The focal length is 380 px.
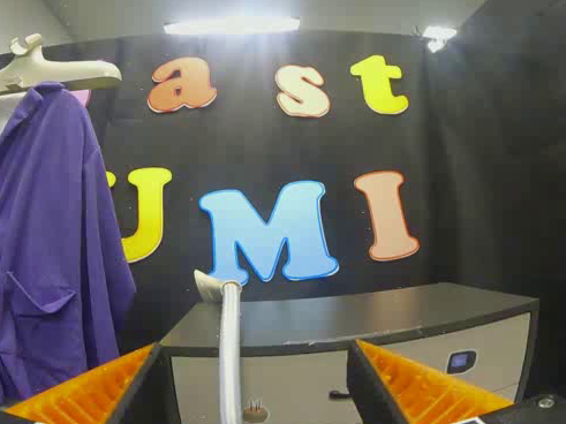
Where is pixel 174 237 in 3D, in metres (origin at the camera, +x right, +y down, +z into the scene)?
(-0.281, 0.080, 0.957)

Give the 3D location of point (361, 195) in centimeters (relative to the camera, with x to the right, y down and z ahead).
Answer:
(21.5, -5.1, 102.0)

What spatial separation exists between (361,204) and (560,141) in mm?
567

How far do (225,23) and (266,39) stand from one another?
1857mm

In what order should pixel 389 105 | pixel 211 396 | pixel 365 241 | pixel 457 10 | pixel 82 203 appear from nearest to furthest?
pixel 211 396 → pixel 82 203 → pixel 365 241 → pixel 389 105 → pixel 457 10

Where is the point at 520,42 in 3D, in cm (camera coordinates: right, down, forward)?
(65.3, -50.3, 76.9)

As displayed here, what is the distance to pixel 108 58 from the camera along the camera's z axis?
1.090 metres

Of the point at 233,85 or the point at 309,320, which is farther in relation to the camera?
the point at 233,85

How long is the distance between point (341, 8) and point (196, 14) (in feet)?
3.966

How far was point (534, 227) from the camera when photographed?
79.3 centimetres

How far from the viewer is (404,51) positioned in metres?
1.177

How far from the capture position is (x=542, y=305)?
73.7cm

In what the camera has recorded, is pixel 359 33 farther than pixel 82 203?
Yes

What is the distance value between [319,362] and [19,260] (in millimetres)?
417

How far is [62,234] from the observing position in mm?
447

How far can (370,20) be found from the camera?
279.5 cm

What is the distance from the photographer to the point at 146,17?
104.07 inches

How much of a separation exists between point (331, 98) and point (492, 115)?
1.630 feet

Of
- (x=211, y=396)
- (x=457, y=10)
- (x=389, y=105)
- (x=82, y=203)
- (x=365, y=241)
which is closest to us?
(x=211, y=396)

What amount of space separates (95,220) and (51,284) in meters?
0.120

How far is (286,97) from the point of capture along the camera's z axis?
111.2cm

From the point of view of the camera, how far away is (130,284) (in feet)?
1.742

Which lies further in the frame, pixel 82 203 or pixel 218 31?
pixel 218 31
